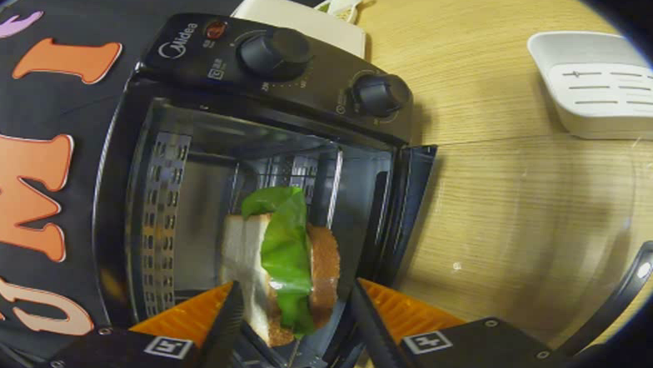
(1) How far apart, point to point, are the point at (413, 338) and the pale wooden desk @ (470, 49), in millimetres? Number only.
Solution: 232
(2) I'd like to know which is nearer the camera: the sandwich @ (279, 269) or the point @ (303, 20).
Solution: sandwich
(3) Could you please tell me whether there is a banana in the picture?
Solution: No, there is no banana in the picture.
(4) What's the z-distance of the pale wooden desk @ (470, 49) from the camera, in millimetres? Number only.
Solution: 177
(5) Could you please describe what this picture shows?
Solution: A gripper with orange-lined jaws is at the opening of a black Midea toaster oven, with bread and a green leaf in front of it, and a white slotted container sits off to the side.
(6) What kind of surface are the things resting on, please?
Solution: They are on a light, wood-grained surface.
